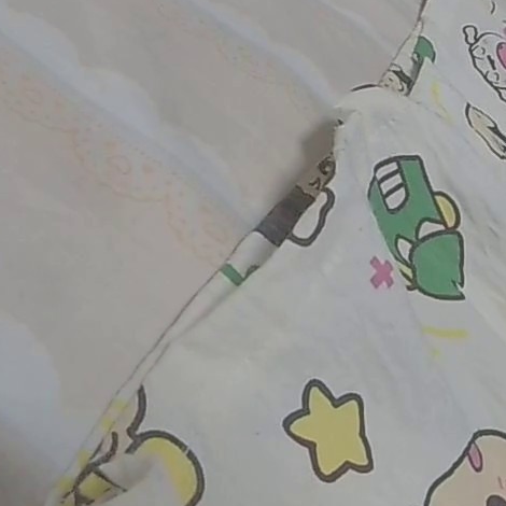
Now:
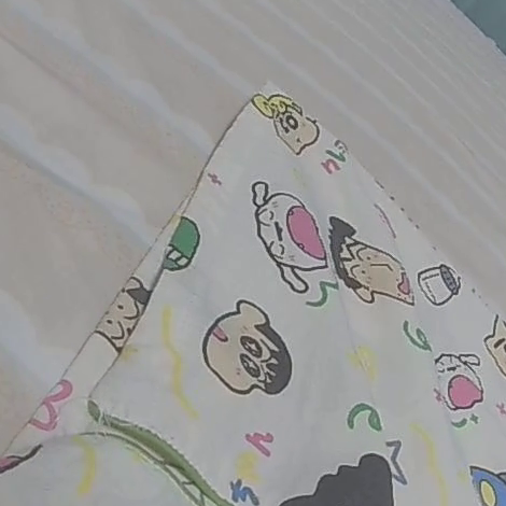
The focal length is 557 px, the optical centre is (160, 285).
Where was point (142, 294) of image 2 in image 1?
[405, 74]
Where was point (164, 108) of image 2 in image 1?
out of view
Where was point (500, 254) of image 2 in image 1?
out of view
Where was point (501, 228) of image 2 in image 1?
out of view
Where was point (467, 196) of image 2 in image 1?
out of view
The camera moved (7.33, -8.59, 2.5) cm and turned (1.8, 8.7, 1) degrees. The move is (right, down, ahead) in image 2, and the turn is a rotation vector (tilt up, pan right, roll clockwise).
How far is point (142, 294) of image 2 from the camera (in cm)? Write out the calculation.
Match in image 1: (405, 74)
Lens distortion: too large to triangulate
Depth ≈ 20.8 cm
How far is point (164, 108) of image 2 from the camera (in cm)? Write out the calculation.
Match in image 1: out of view, so can't triangulate
Depth ≈ 28.2 cm
